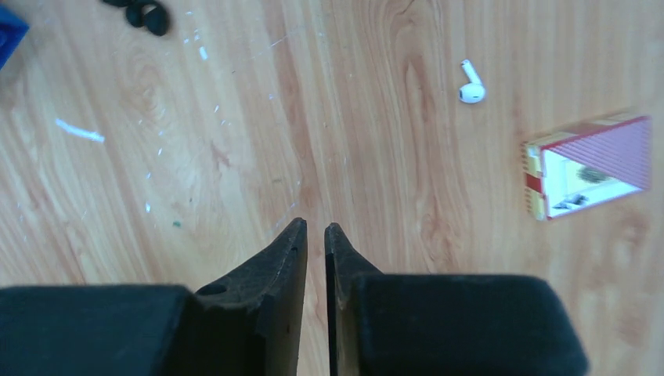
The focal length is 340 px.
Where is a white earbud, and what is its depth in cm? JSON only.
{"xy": [471, 92], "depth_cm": 25.7}
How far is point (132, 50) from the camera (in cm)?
22.9
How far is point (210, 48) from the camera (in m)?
0.234
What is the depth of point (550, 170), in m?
0.263
